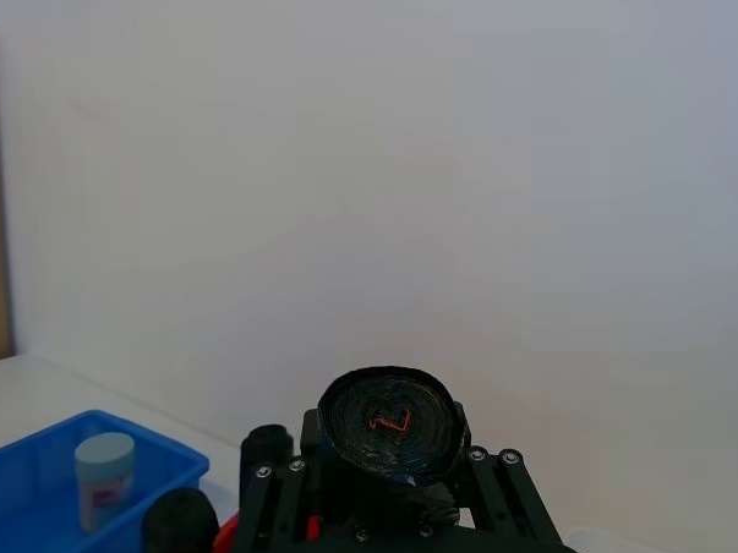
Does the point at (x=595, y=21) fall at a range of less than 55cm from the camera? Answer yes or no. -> yes
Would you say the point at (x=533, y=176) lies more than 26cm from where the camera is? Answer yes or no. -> yes
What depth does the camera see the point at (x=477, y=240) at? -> 42.9cm
